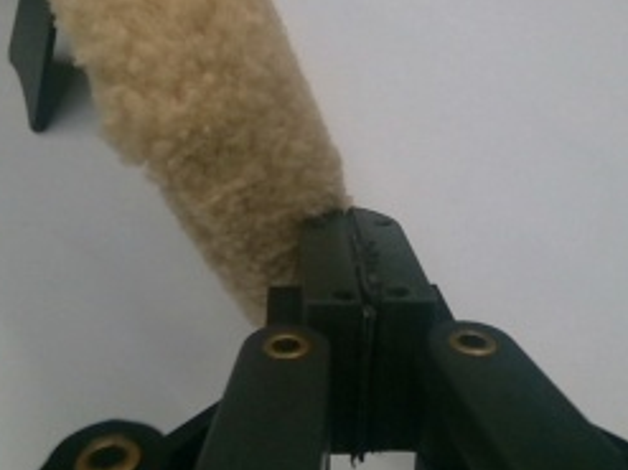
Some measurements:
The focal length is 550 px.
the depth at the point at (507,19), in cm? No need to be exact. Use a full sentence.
The range from the camera to the point at (507,19) is 29 cm.
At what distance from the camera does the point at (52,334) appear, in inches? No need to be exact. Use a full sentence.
From the viewpoint of this photo, the point at (52,334) is 6 in away.
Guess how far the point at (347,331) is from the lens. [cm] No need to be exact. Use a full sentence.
In camera coordinates, the point at (347,331) has a depth of 8 cm.
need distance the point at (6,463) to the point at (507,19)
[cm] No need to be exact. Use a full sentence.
The real-world distance between the point at (6,463) and the point at (507,19) is approximately 29 cm.
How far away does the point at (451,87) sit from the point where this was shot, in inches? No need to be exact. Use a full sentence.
The point at (451,87) has a depth from the camera of 10 in.
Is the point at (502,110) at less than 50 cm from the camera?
Yes.
